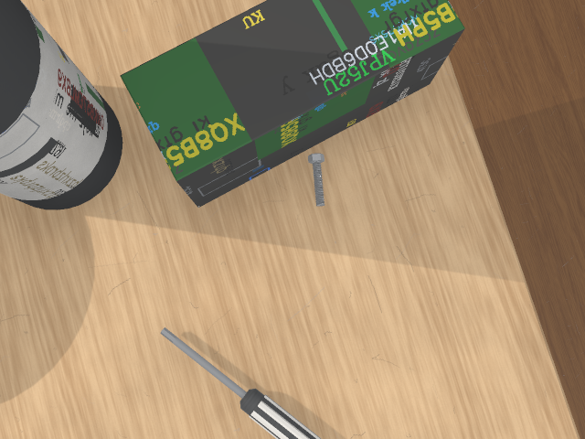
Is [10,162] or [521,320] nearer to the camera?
[10,162]

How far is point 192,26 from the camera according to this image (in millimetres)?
469

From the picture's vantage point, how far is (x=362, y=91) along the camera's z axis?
15.15 inches

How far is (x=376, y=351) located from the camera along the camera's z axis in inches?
17.34

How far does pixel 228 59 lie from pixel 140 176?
0.123 meters

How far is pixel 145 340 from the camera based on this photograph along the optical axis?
1.442 ft

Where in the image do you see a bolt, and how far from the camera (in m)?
[317,176], 0.448 m

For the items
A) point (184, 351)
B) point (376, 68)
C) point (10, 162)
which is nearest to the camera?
point (10, 162)

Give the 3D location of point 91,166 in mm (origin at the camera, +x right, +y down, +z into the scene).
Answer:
(-121, -32, 410)

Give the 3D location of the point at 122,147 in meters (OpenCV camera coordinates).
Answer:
(-0.114, -0.048, 0.457)

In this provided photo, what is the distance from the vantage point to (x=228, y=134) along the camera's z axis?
0.363 m

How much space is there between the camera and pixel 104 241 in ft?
1.470

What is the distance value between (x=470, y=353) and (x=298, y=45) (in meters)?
0.225

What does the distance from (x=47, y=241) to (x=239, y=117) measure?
17.2 centimetres

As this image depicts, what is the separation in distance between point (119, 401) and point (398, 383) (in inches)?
7.04

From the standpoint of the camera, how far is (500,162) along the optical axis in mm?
1242

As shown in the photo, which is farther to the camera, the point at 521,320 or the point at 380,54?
the point at 521,320

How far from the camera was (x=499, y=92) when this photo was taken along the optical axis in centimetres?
126.0
